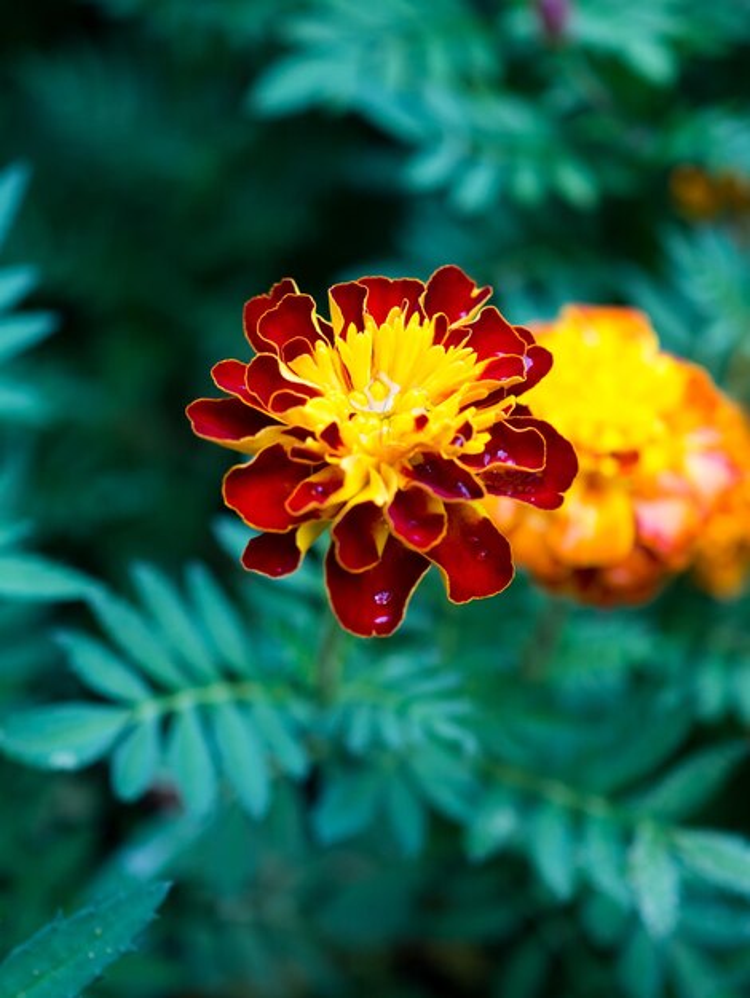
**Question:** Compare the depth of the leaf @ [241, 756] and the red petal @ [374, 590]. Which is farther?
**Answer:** The leaf.

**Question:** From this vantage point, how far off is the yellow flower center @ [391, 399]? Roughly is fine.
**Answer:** 24 centimetres.

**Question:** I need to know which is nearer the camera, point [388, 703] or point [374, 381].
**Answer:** Point [374, 381].

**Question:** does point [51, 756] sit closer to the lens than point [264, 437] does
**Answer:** Nope.

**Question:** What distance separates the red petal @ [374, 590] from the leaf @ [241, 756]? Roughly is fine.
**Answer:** 6 centimetres.

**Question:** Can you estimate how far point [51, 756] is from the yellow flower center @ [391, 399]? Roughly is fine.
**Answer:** 7 centimetres.

